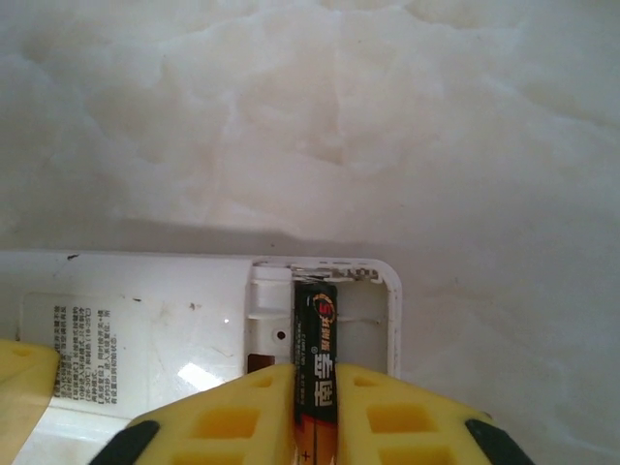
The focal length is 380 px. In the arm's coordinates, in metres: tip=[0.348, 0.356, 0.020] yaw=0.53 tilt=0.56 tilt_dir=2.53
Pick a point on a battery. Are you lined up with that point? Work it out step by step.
Battery: pixel (317, 339)
Where the gripper would land: (312, 380)
Offset right in the image ≈ 0.003 m
Offset up in the image ≈ 0.011 m
Image right, in the arm's axes = (cos(yaw), sin(yaw)) = (cos(0.53), sin(0.53)) = (0.863, 0.506)
Image up, in the arm's axes = (-sin(yaw), cos(yaw)) = (-0.506, 0.863)
Move = offset right * image right + offset up * image up = 0.003 * (0.863, 0.506) + 0.011 * (-0.506, 0.863) = (-0.003, 0.011) m
New position = tip + move = (0.348, 0.356) + (-0.003, 0.011) = (0.345, 0.367) m
Distance to move = sqrt((-0.003)^2 + 0.011^2) = 0.011 m
Lined up (within 0.02 m)? 0.011 < 0.02, so yes
